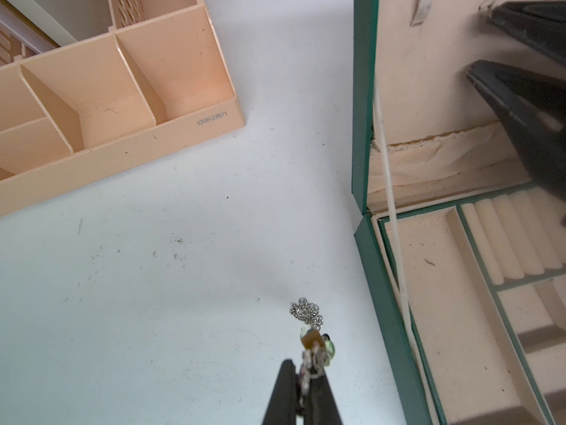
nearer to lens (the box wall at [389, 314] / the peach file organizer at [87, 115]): The box wall.
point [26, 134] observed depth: 0.27 m.
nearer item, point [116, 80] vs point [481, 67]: Point [481, 67].
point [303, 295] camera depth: 0.26 m.
